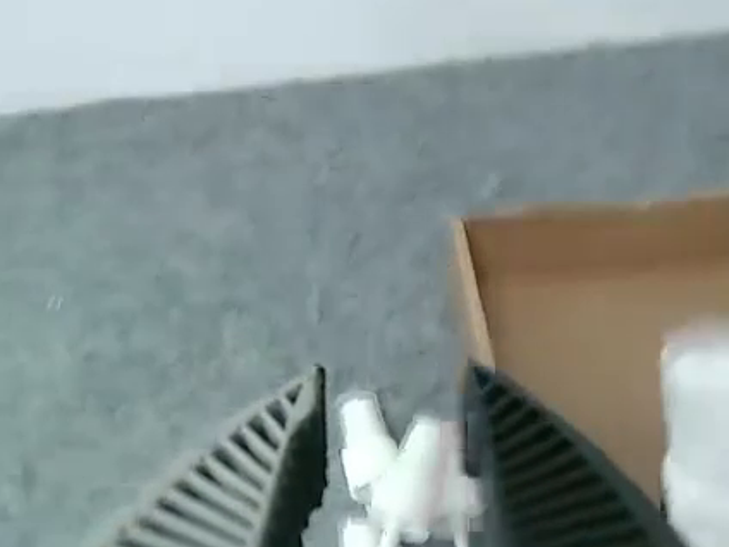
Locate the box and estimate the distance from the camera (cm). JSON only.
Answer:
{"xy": [637, 291], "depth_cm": 39.7}

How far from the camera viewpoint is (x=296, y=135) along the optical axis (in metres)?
0.492

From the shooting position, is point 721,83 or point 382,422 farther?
point 721,83

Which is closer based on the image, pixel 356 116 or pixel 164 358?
pixel 164 358

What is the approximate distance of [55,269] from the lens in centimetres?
42.7

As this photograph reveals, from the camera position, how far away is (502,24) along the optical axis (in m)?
0.566

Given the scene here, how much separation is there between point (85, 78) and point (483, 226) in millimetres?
330

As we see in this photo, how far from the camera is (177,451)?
0.350 m

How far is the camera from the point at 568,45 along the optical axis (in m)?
0.583

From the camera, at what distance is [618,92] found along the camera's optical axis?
1.673 feet

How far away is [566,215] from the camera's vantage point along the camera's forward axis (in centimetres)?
37.8

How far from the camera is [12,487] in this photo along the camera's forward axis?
34.3 cm

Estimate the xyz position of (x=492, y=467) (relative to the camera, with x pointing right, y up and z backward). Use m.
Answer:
(0.017, -0.025, -0.101)

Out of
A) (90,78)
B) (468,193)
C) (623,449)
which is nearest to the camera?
(623,449)

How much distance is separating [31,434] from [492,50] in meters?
0.409

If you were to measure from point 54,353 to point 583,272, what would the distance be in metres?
0.271

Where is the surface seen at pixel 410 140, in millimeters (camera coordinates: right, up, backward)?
(29, 84, -487)

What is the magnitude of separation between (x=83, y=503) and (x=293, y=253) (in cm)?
16.0
